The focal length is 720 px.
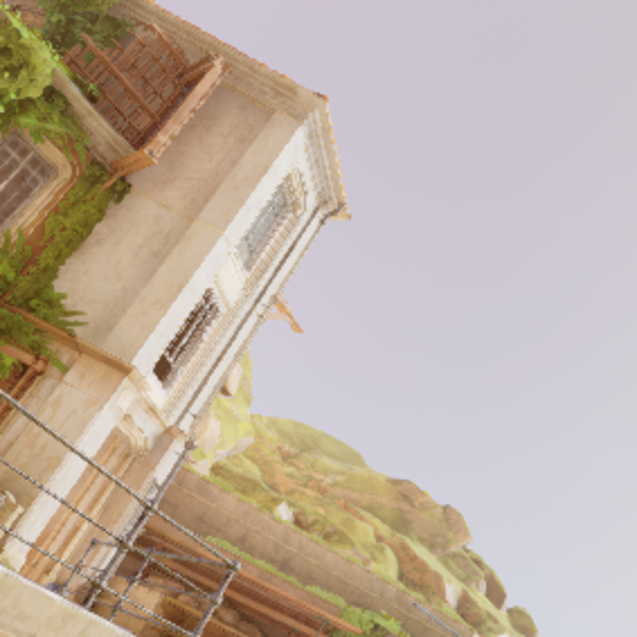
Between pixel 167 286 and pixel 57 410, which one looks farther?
pixel 167 286

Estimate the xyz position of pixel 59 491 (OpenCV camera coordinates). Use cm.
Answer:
(-489, 343, 1420)

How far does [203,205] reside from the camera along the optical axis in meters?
17.7

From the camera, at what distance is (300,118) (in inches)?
753

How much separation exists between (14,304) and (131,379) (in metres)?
2.68

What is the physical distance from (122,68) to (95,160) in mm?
2255

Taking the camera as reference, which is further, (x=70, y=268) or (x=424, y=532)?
(x=424, y=532)

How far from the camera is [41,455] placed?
1415cm

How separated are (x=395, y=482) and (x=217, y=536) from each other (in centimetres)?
1668

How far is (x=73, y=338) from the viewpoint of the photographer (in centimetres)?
1535

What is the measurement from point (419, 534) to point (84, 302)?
2089cm

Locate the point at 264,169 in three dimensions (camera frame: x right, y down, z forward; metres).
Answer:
(-1.14, -3.36, 18.26)

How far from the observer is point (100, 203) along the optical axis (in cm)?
1714

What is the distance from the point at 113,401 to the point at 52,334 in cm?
185

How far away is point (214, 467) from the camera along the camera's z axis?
85.1ft

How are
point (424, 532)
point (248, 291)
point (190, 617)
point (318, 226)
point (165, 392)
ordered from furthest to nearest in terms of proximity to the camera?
point (424, 532) → point (318, 226) → point (248, 291) → point (165, 392) → point (190, 617)

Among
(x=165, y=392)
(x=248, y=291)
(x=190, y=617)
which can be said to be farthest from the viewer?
(x=248, y=291)

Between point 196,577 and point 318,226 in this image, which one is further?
point 318,226

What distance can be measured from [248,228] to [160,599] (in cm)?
885

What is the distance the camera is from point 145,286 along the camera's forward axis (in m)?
16.3

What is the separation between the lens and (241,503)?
19.8 m

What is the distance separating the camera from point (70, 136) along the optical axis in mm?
17024

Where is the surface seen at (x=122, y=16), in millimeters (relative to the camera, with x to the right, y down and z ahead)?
(-4499, -6990, 19486)
